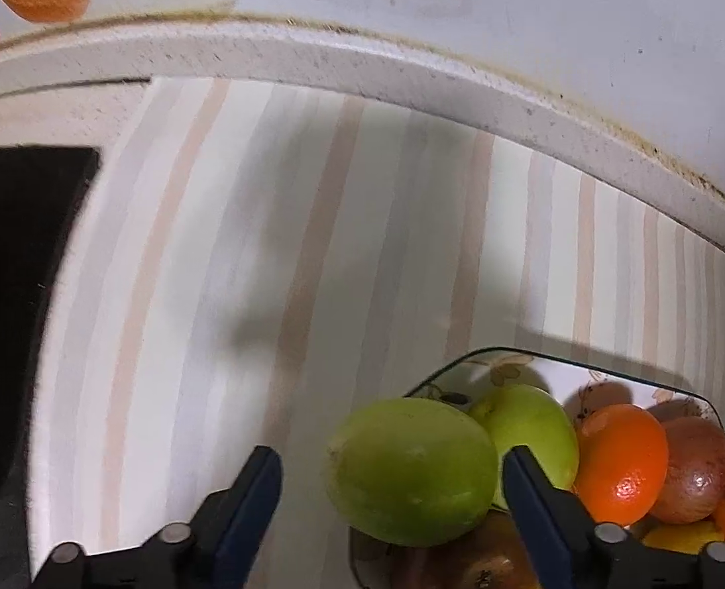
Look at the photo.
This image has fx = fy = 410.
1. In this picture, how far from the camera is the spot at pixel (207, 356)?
18.8 cm
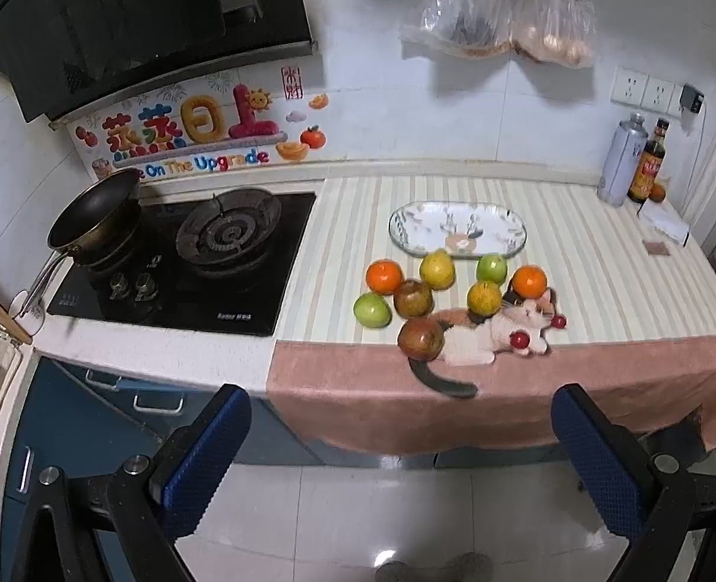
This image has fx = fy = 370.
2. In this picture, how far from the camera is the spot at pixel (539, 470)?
105.7 cm
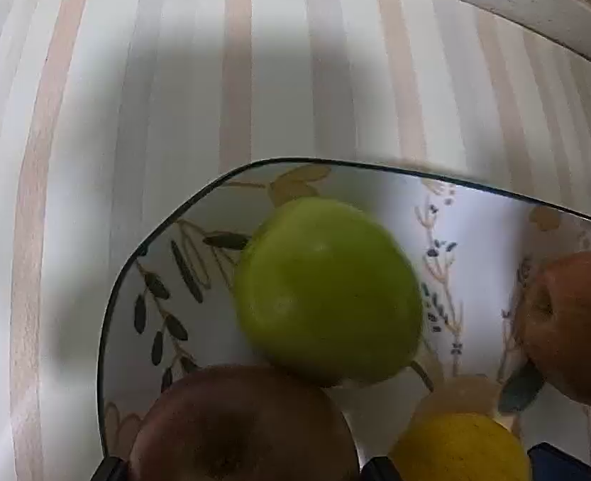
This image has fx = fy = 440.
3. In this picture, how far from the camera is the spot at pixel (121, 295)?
12.5 cm
